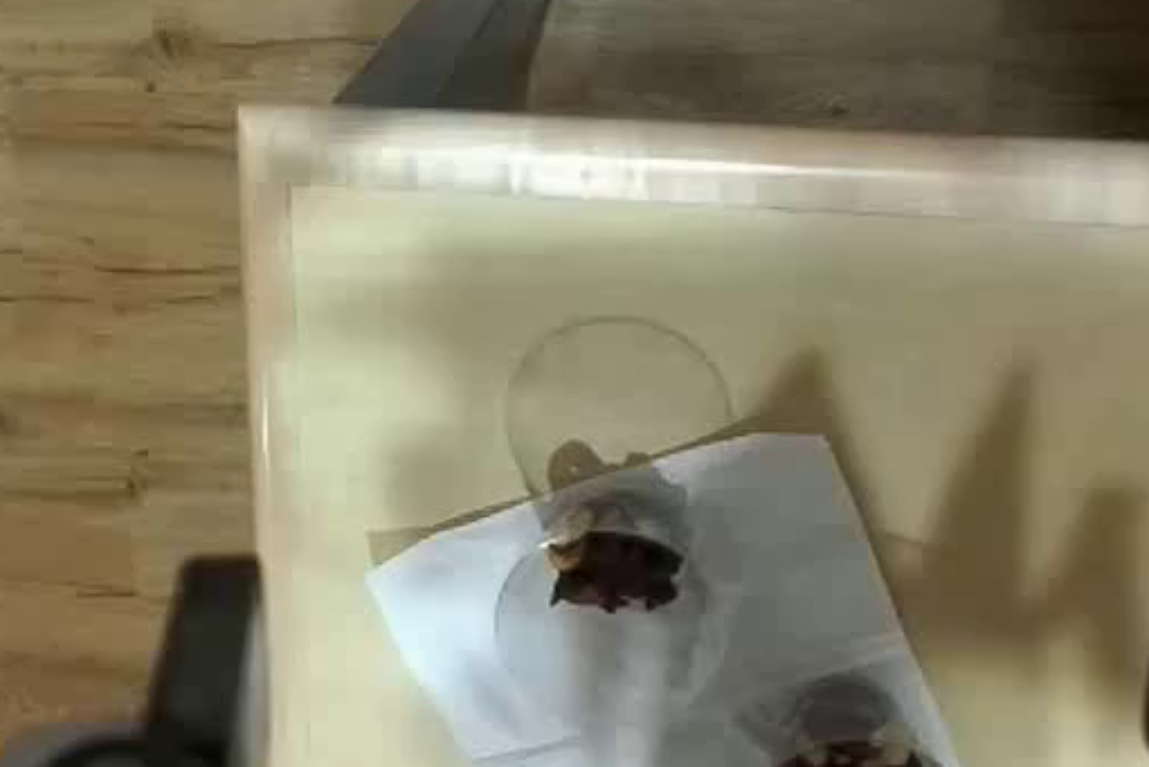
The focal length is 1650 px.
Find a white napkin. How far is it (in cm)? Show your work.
Position in the image: (614, 714)
Edges: (469, 757), (891, 602)
Span in the image = √((891 - 469)² + (757 - 602)²) = 450 px
True span ≈ 20.1 cm
Distance from the camera = focal length · true span / span in the image = 1650 · 20.1 / 450 = 73.7 cm
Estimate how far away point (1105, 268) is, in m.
0.620
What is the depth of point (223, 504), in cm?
162.3
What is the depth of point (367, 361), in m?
0.681
